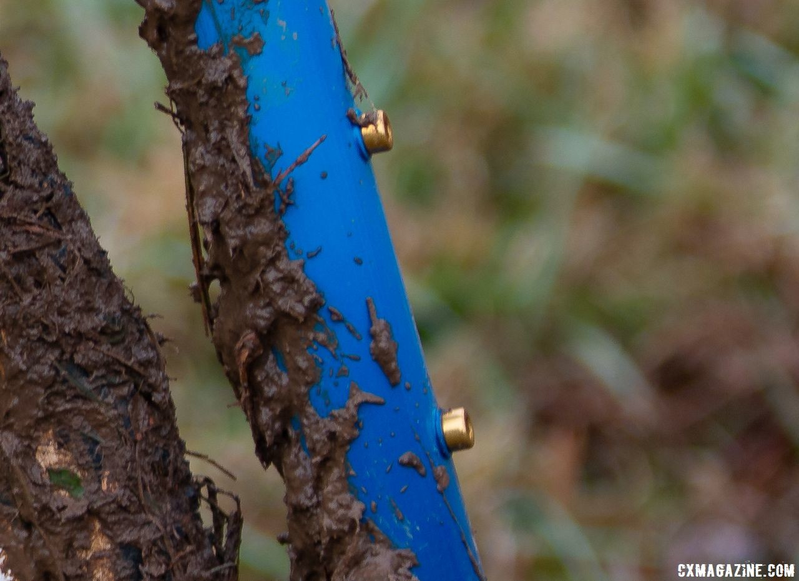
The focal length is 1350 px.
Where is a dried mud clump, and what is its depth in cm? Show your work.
Location: (384, 345)
Edges: (369, 297), (394, 385)
Span in the image = √((394 - 369)² + (385 - 297)²) = 91 px
Actual span ≈ 1.9 cm
Distance from the camera = focal length · actual span / span in the image = 1350 · 1.9 / 91 = 28.2 cm
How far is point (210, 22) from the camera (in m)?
0.273
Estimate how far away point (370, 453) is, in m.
0.280
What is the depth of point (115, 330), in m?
0.283
